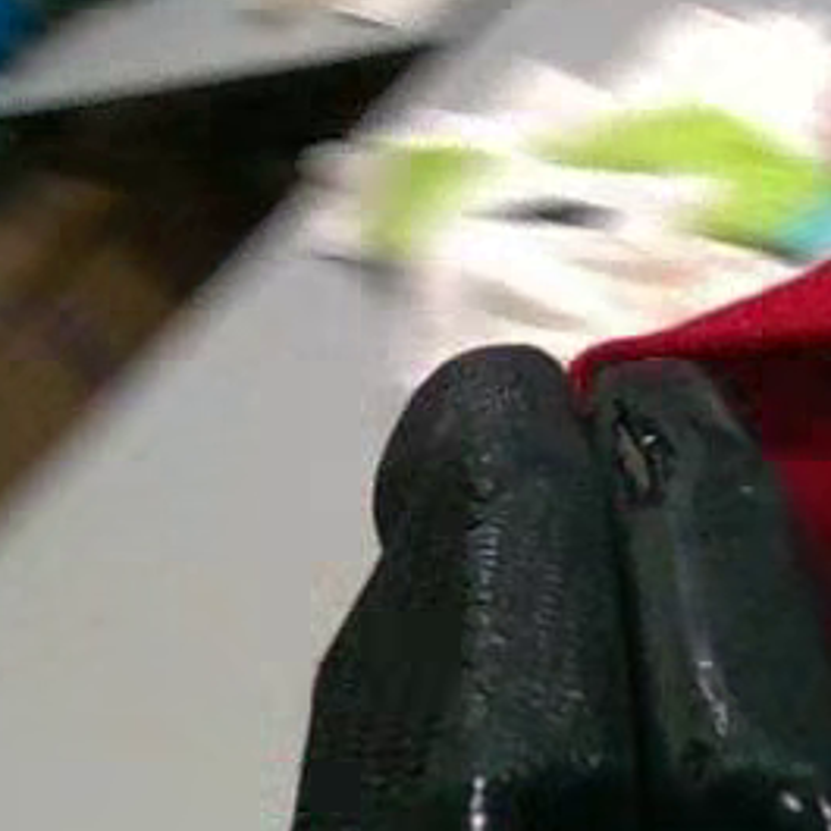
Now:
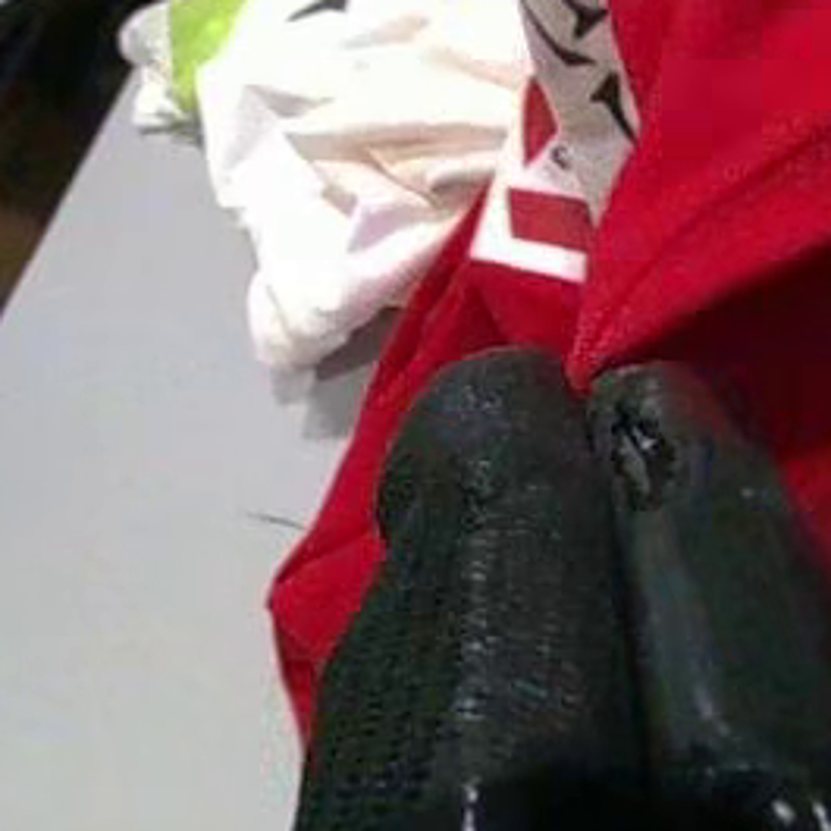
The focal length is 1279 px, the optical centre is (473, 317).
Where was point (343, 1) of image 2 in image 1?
[578, 214]
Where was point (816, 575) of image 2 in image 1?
on the gripper
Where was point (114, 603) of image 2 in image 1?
[174, 741]
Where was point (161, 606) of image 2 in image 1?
[224, 764]
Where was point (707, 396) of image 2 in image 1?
on the gripper
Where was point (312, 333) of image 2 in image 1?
hidden
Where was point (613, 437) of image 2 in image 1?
on the gripper
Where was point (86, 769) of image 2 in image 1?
out of view
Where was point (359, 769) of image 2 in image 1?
on the gripper
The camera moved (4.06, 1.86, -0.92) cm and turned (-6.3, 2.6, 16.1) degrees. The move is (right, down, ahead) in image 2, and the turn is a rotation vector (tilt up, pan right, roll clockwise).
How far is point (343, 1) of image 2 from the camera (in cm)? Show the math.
In image 1: (578, 214)
Lens distortion: small
With the camera's turn undone = (578, 214) rotated by (6.3, -2.6, -16.1) degrees = (469, 55)
Disparity in x = 469 - 343 = 126 px
Pixels from centre = 469 - 473 = -4 px
Depth = (focal length * move right - pixels from centre * move ahead) / disparity = (1279 * 4.06 - (-4) * (-0.92)) / 126 = (5192.74 - 3.68) / 126 = 5189.06 / 126 = 41.2 cm
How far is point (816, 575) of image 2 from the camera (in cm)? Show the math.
In image 1: it moves with the camera, so can't triangulate
Estimated depth ≈ 6.7 cm
